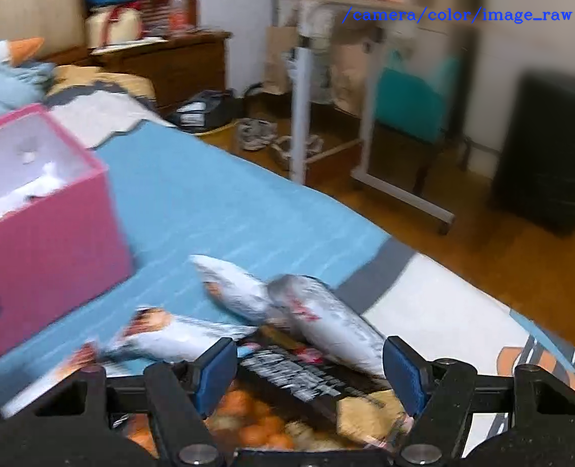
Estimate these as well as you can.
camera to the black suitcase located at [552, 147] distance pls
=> About 1000 mm.
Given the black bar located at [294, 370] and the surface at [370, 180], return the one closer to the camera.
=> The black bar located at [294, 370].
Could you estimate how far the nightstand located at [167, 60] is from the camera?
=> About 1089 mm.
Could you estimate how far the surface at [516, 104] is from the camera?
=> About 1032 mm.
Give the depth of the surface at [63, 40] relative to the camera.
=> About 982 mm.
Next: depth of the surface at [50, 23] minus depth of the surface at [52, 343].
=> About 671 mm.
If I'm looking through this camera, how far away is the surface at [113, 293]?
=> About 299 mm.
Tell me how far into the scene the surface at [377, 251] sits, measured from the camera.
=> About 343 mm.
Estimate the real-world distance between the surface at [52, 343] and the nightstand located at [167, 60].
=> About 1076 mm.
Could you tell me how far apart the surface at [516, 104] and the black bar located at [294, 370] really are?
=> About 1227 mm.
